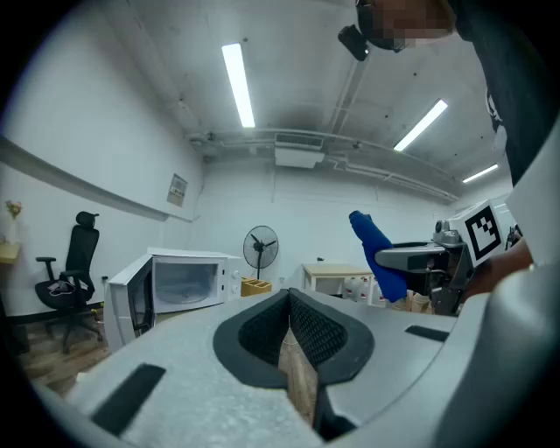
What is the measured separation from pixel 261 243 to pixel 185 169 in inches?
84.80

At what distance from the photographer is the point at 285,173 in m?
2.920

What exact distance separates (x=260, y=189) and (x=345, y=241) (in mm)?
2160

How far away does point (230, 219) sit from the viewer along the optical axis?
265.9 cm

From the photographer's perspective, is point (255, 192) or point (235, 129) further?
point (255, 192)

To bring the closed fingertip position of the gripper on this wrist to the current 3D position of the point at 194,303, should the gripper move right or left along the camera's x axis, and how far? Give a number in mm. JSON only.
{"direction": "left", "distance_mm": 405}

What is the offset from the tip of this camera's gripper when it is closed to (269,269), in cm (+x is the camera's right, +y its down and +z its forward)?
(-29.5, 88.0, 240.4)

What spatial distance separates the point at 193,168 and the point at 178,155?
52.2cm

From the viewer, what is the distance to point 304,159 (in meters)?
2.529

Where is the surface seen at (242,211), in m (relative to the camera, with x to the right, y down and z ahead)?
(-0.880, -0.245, 2.707)

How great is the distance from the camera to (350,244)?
8.776 feet

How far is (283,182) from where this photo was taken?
2.877m

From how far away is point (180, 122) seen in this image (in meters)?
1.679

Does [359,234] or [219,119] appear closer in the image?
[359,234]

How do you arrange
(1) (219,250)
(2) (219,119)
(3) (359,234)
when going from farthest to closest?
(1) (219,250), (2) (219,119), (3) (359,234)

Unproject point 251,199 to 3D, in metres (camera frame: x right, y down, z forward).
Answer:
(-0.707, -0.494, 2.762)

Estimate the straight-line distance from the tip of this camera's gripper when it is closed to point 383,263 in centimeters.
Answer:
13.7

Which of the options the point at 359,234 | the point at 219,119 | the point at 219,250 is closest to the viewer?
the point at 359,234

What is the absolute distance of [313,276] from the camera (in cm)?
162.7

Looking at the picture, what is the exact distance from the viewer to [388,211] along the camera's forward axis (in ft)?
9.466

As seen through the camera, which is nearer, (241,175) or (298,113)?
(298,113)

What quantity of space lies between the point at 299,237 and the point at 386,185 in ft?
9.373

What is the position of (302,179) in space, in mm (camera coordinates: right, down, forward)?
(406, -984, 2911)

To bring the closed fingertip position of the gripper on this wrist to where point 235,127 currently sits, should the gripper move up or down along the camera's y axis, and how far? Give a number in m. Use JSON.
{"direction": "up", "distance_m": 1.806}

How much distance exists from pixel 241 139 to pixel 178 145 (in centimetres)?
123.8

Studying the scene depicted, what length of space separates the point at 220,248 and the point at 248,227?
28.87 inches

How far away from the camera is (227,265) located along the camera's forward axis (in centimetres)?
60.7
